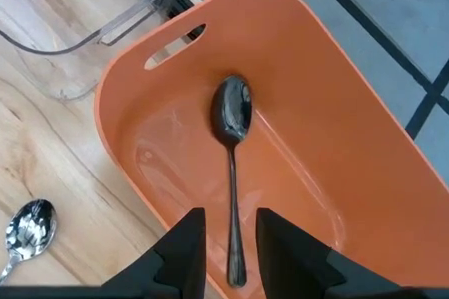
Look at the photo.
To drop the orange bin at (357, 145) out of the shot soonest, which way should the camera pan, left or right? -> Left.
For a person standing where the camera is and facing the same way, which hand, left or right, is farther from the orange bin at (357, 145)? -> Left.
